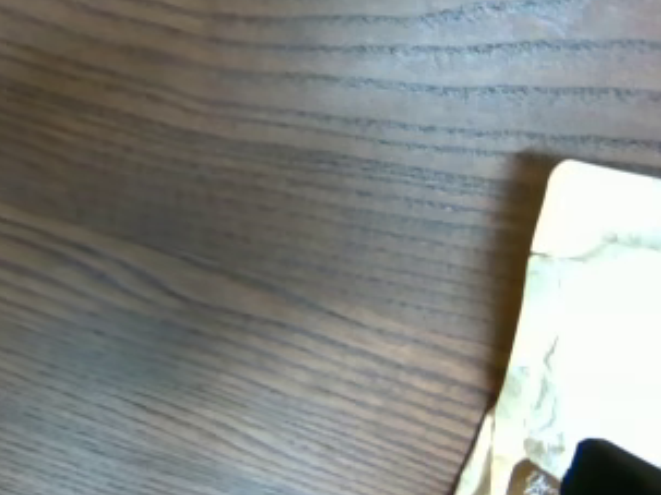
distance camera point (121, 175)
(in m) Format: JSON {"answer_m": 0.221}
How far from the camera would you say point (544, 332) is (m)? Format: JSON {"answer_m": 0.220}
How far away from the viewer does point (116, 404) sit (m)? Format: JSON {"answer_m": 0.242}
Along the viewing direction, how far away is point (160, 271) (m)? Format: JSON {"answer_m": 0.230}
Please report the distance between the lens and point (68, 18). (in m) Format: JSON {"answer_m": 0.206}
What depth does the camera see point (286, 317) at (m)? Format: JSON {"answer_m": 0.238}
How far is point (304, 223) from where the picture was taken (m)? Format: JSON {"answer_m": 0.230}
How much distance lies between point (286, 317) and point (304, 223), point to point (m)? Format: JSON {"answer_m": 0.033}
